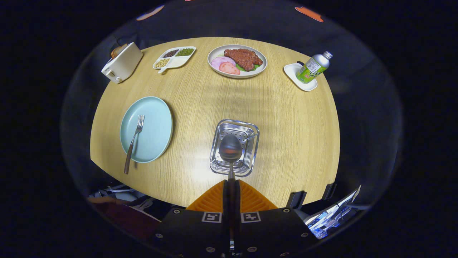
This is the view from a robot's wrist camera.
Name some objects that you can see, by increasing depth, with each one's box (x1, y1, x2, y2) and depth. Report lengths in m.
- light blue plate: [120, 96, 173, 163]; 0.269 m
- fork: [124, 115, 145, 175]; 0.274 m
- silver metal tray: [210, 119, 259, 177]; 0.282 m
- cooked meat steak: [224, 49, 263, 71]; 0.304 m
- tomato slice: [219, 62, 240, 75]; 0.310 m
- white divided plate: [153, 46, 196, 73]; 0.311 m
- white divided plate: [208, 44, 267, 78]; 0.323 m
- white divided plate: [284, 63, 317, 91]; 0.334 m

